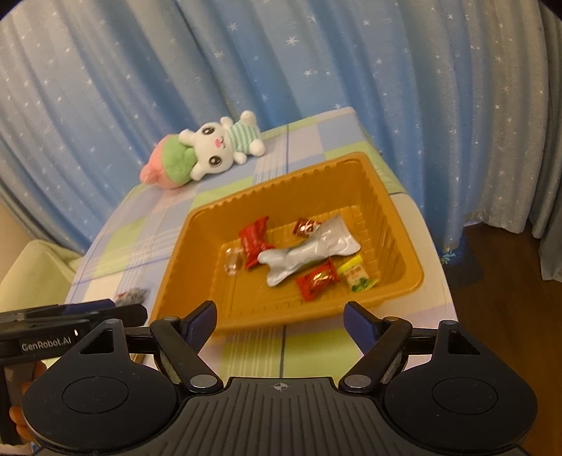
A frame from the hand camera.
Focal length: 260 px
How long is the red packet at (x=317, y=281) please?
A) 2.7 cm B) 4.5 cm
B)
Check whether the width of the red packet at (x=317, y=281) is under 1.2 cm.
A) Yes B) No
B)
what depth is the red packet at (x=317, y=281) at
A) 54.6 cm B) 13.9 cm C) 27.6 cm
C)
